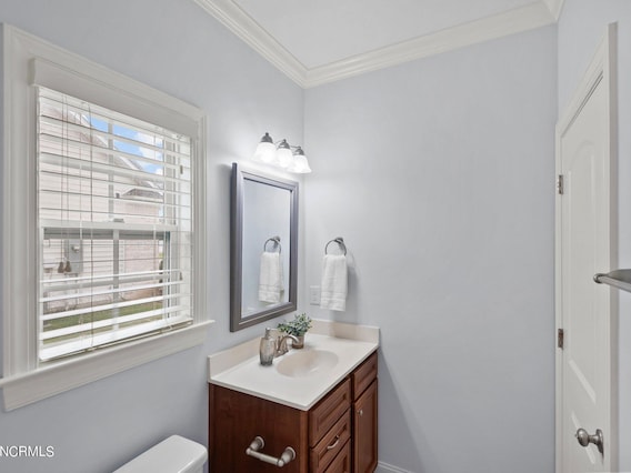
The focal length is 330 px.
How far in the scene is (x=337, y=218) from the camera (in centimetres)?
226

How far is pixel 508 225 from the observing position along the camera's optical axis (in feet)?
5.88

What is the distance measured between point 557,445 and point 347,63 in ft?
7.89

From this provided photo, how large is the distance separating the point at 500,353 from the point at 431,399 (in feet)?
1.58

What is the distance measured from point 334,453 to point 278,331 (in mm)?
653

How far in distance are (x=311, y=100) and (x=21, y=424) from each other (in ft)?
7.35

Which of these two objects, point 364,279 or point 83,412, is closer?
point 83,412

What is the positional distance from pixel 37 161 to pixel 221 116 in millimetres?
876

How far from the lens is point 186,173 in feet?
4.93

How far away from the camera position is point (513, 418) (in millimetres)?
1768

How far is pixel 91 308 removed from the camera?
115cm

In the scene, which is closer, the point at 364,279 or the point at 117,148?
the point at 117,148

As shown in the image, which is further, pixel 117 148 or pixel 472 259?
pixel 472 259

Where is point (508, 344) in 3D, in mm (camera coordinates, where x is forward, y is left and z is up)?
(1785, -1022, -575)

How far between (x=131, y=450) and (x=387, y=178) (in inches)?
72.8

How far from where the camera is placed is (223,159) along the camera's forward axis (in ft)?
5.60

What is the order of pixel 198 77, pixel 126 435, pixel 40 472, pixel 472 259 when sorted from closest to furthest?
pixel 40 472 → pixel 126 435 → pixel 198 77 → pixel 472 259

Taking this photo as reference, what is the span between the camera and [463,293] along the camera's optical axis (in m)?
1.89

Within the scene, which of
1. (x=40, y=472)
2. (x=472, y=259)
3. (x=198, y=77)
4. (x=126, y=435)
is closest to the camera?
(x=40, y=472)

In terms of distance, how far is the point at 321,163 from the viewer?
2.33 meters

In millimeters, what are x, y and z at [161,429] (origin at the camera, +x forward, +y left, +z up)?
(1355, 631, -790)

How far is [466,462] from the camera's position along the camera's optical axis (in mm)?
1875

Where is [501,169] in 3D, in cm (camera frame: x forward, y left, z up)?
(181, -100, 36)
